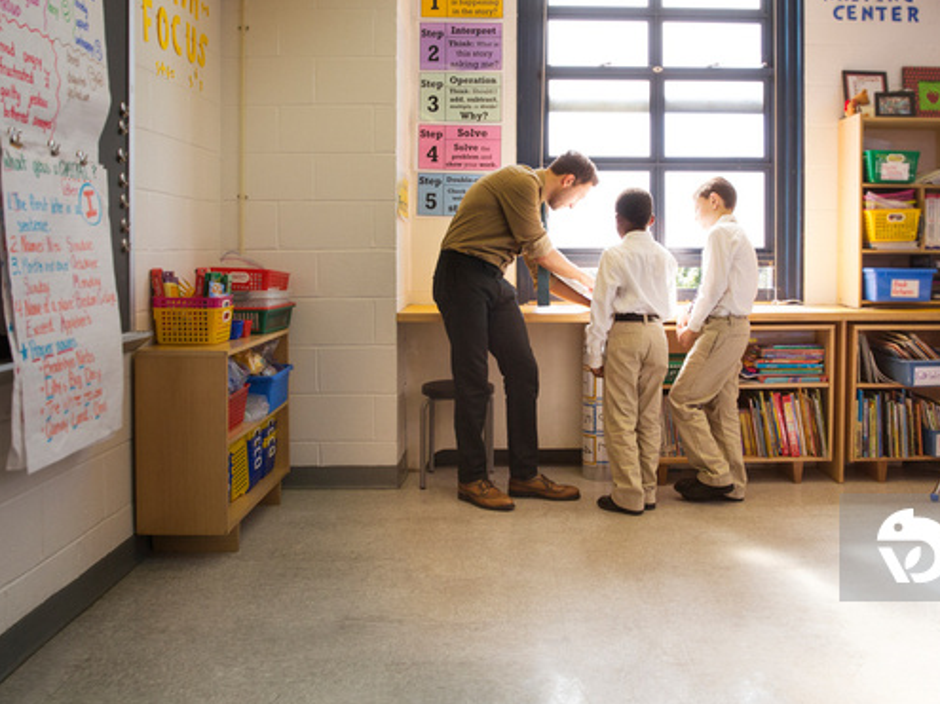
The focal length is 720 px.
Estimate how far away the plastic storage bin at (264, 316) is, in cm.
316.2
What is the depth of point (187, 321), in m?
2.701
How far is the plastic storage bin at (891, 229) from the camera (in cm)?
375.4
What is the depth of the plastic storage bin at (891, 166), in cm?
378.1
